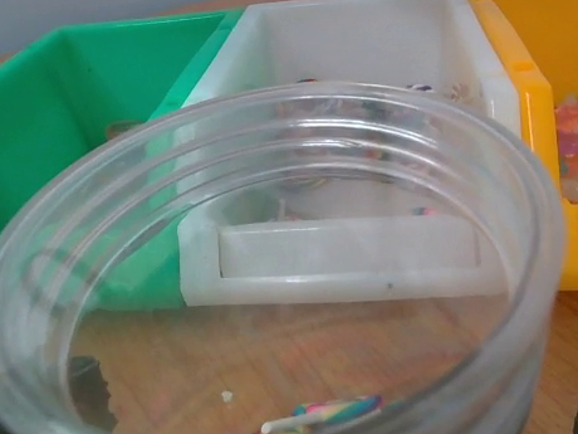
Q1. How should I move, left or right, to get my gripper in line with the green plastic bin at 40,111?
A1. left

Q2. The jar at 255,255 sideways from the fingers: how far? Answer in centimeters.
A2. left: 3.2 cm

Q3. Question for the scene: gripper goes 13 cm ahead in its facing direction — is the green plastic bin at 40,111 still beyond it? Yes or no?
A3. yes

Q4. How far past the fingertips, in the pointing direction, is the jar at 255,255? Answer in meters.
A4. approximately 0.080 m

